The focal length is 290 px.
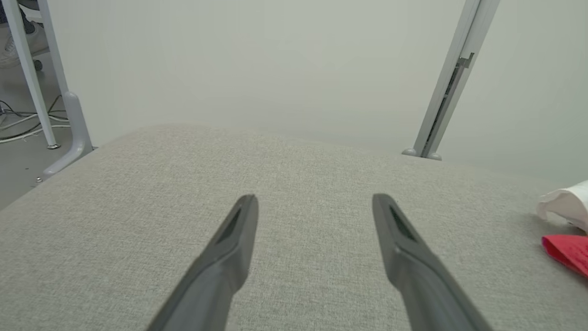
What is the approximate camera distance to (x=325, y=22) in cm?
66.4

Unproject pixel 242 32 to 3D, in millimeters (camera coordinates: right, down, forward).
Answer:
(-118, -311, 702)

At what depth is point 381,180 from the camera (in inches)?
13.86

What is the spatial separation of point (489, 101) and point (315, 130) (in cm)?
44.8

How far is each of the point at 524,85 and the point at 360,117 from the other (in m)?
0.405

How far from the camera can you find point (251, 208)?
0.097 meters

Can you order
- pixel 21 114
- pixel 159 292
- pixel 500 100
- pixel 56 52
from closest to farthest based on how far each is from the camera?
pixel 159 292
pixel 500 100
pixel 56 52
pixel 21 114

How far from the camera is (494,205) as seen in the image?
1.063 feet

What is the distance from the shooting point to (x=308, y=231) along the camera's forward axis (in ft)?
0.845

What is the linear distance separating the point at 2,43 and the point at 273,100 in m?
1.621

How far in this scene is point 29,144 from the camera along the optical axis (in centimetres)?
109.9

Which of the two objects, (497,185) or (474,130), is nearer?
(497,185)

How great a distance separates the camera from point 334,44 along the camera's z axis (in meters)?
0.683

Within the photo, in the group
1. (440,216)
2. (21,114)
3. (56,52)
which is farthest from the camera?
(21,114)

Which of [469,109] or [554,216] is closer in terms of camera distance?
[554,216]

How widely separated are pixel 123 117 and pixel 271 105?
431 mm

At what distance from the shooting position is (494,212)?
0.309m

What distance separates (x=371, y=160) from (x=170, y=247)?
28.1 cm

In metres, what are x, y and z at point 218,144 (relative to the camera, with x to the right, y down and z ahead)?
(-0.103, -0.028, 0.409)

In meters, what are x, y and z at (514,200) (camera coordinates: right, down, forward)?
(0.285, 0.045, 0.342)

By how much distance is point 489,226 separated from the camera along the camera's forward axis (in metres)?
0.285

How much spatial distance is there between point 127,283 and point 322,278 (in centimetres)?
13.9

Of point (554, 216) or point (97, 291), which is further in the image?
point (554, 216)
